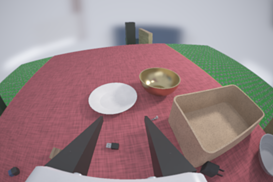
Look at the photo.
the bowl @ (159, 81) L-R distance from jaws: 13 cm right.
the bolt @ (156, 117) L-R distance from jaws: 8 cm right.
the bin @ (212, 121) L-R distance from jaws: 26 cm right.
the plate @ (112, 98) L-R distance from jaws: 5 cm left.
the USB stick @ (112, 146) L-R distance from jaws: 3 cm left.
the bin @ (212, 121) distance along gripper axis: 13 cm.
